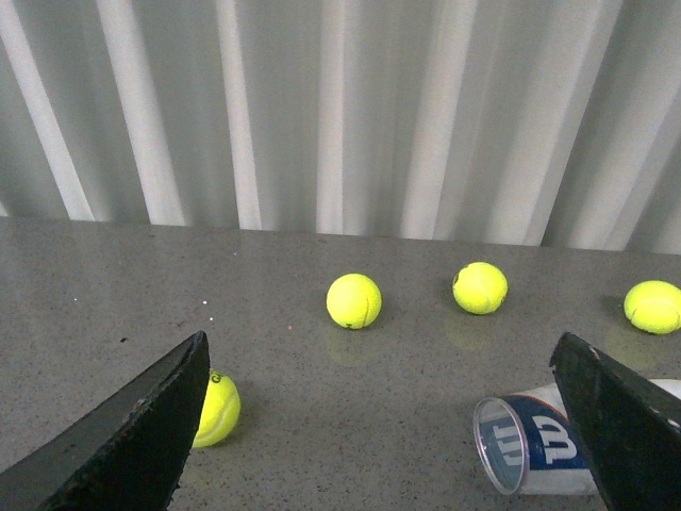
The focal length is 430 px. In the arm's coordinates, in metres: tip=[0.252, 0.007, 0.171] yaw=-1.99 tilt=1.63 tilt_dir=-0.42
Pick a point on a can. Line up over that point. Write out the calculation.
Can: at (526, 441)
Where the gripper would land: below the image
Gap right in the image ≈ 0.130 m
Gap up in the image ≈ 0.133 m
Image right, in the arm's axes = (cos(yaw), sin(yaw)) = (cos(-1.99), sin(-1.99)) = (-0.407, -0.913)
Image up, in the arm's axes = (-sin(yaw), cos(yaw)) = (0.913, -0.407)
Move = gap right · image right + gap up · image up = 0.130 · (-0.407, -0.913) + 0.133 · (0.913, -0.407) = (0.069, -0.173) m
New position = tip + move = (0.252, 0.007) + (0.069, -0.173) = (0.321, -0.166) m
Length of the move = √(0.069² + (-0.173)²) = 0.186 m
Lined up before the move (within 0.02 m)? 0.186 ≥ 0.02, so no
